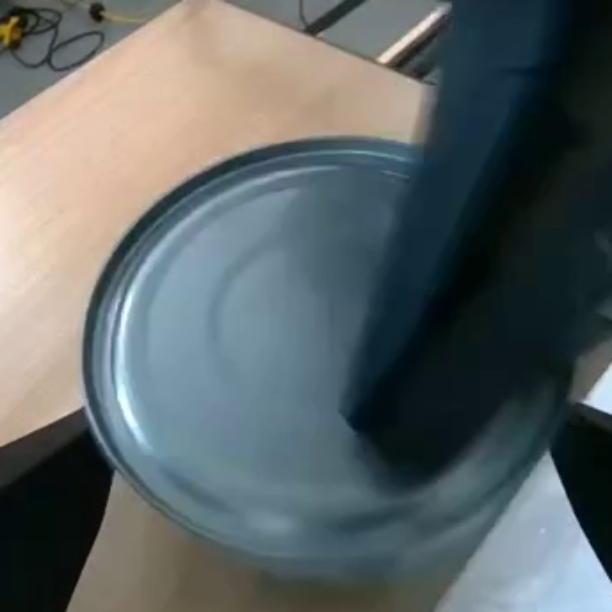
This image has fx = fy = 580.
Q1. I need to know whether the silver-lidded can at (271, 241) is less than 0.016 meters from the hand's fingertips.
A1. No.

